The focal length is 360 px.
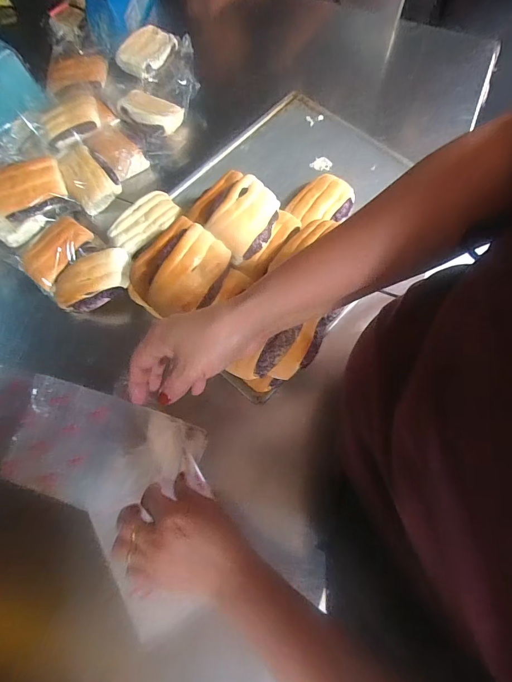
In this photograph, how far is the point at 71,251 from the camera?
1.631 feet

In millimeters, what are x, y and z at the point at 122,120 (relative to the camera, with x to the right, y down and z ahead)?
(-216, -356, 578)

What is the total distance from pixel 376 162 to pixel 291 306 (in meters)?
0.445

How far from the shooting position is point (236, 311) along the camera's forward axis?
26.1 centimetres

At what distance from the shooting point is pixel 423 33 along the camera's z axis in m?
0.695

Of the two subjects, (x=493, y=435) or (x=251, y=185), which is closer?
(x=493, y=435)

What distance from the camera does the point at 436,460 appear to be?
0.185 metres

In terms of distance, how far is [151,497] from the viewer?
36.4 cm

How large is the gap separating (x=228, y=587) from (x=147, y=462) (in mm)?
172

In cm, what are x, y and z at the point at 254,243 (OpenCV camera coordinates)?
(-0.2, -12.1, 44.7)

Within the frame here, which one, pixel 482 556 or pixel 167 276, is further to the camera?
pixel 167 276

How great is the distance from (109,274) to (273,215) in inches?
8.71

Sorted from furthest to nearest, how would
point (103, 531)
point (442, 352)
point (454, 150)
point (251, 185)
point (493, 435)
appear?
1. point (251, 185)
2. point (103, 531)
3. point (454, 150)
4. point (442, 352)
5. point (493, 435)

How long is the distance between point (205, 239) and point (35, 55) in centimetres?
69.3

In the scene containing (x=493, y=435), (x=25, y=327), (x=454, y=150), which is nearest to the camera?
(x=493, y=435)

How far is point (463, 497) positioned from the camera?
6.70 inches

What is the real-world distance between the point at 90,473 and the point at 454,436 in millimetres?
389

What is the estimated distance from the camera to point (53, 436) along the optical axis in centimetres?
42.2

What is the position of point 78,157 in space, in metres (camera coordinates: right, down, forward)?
(-0.265, -0.274, 0.535)

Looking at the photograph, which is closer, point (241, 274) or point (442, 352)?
point (442, 352)

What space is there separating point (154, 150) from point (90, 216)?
158 mm

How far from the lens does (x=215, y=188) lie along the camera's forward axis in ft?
1.568

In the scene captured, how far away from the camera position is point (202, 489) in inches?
16.12
